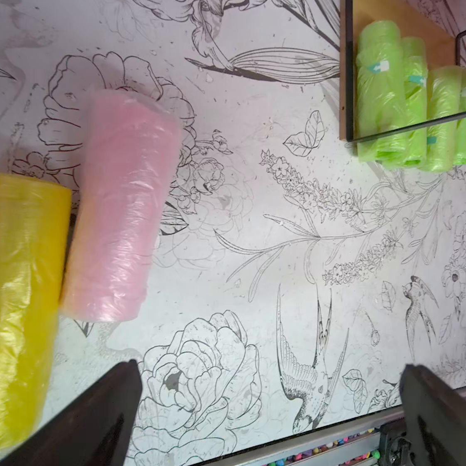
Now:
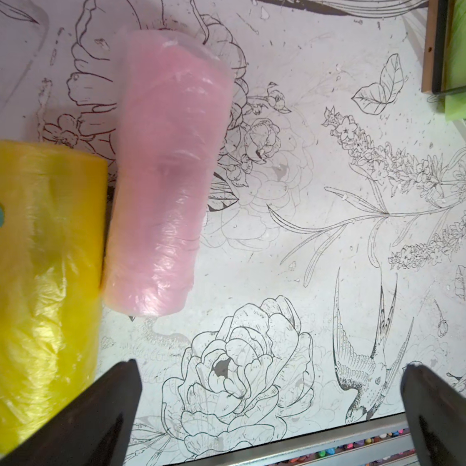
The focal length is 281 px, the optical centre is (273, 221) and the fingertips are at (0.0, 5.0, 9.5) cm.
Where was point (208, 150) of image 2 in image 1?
[161, 182]
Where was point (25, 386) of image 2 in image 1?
out of view
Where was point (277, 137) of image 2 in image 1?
[222, 173]
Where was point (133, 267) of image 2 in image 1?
[92, 279]
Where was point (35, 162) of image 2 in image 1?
[10, 188]
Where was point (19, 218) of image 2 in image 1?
out of view
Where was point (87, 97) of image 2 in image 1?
[55, 138]
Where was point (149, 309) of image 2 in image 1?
[106, 316]
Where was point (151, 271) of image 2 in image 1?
[109, 281]
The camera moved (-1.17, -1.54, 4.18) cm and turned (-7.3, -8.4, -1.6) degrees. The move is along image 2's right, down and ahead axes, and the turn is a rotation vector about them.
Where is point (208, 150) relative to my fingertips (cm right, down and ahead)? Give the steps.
Match in image 1: (161, 182)
Lens distortion: small
Without the rotation = (161, 182) rotated by (7.3, 8.4, 1.6) degrees = (206, 145)
Parallax in y = 145 − 150 = -5 px, too small to triangulate
Estimated depth ≈ 15.9 cm
Right of the camera ≈ -3.7 cm
Down from the camera ≈ -3.7 cm
Offset = (right, down, depth) − fingertips = (-3.7, -3.7, 15.9) − (0.0, 5.0, 9.5) = (-3.7, -8.7, 6.4) cm
Between the fingers? no
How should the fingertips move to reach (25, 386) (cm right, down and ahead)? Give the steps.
Match in image 1: out of view, so can't triangulate
Estimated depth ≈ 12.8 cm
Right of the camera ≈ -11.3 cm
Down from the camera ≈ 7.1 cm
Offset = (right, down, depth) − fingertips = (-11.3, 7.1, 12.8) − (0.0, 5.0, 9.5) = (-11.3, 2.1, 3.3) cm
Between the fingers? no
